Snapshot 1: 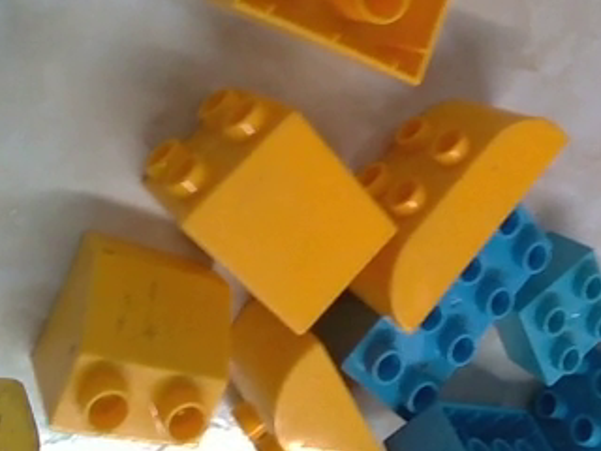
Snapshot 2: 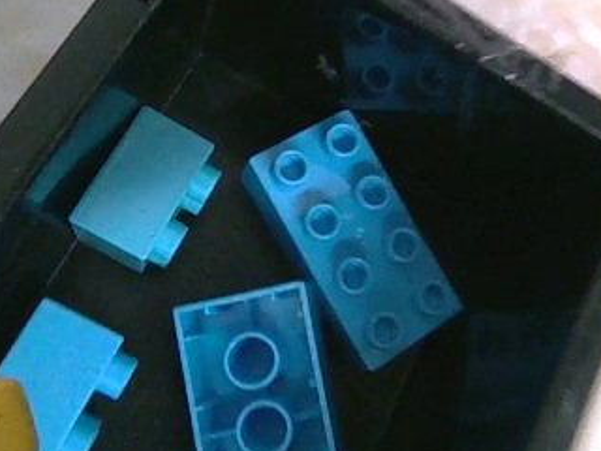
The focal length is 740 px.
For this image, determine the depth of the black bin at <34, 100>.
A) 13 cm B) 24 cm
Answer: A
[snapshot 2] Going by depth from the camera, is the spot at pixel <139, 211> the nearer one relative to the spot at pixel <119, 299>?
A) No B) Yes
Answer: B
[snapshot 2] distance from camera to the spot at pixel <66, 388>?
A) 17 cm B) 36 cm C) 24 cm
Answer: A
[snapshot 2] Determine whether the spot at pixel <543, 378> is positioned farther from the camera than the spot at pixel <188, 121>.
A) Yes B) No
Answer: B
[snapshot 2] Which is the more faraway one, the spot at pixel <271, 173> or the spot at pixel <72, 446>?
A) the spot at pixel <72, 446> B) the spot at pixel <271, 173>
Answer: B
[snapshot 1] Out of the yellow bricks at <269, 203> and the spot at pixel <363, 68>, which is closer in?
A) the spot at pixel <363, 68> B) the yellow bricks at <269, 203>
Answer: B
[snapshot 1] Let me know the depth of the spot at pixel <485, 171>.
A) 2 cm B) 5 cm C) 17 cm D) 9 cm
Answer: C
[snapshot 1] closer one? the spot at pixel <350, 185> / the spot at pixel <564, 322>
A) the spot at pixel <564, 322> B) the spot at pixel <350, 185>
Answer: B
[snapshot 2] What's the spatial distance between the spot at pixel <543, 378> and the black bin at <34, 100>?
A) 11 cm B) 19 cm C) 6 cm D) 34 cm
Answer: A
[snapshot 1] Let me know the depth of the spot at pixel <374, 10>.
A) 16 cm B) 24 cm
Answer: A
